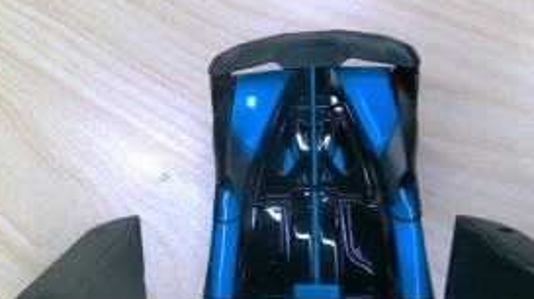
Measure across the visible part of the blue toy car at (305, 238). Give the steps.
Physical size ≈ 6.1 cm
Endpoints: (211, 238), (423, 240)
Size in pixels = √((423 - 211)² + (240 - 238)²) = 212 px
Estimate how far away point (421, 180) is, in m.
0.15
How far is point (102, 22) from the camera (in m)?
0.20
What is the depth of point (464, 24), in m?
0.18
